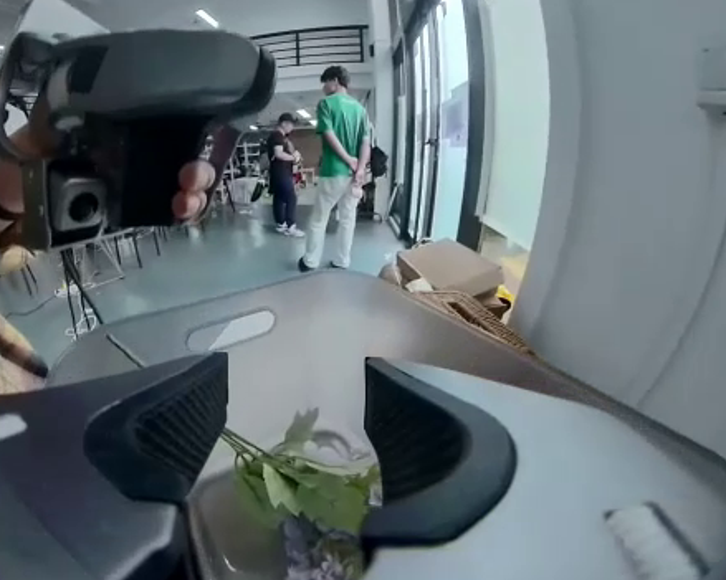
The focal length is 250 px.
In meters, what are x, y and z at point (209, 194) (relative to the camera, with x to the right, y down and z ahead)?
(-0.082, -0.050, 0.109)

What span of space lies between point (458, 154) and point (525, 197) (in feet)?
2.470

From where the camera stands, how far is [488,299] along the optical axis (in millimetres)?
669

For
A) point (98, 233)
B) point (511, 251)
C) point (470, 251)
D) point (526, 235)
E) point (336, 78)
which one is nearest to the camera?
point (98, 233)

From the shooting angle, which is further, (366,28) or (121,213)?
(366,28)

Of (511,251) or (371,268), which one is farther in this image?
(371,268)

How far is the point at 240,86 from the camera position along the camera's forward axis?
0.055m

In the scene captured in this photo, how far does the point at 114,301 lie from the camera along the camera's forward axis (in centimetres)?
162.8

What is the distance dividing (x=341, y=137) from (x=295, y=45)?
12.501 ft

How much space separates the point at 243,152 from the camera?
12.954 feet

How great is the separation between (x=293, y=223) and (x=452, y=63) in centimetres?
276.3

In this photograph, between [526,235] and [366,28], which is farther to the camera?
[366,28]

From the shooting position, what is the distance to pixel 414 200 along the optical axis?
9.565ft

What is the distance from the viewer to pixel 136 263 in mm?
2197

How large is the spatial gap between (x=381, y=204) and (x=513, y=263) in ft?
9.283

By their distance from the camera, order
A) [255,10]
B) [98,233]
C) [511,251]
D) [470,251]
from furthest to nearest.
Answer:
[255,10]
[511,251]
[470,251]
[98,233]

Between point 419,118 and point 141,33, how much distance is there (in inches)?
119.42

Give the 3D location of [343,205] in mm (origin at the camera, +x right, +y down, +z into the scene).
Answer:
(-168, -790, 2266)

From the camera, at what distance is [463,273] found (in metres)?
0.669

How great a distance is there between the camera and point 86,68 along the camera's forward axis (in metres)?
0.029

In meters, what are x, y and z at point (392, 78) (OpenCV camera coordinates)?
(0.633, -3.066, 2.957)

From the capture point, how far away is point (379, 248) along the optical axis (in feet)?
10.059

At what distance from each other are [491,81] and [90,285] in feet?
12.734
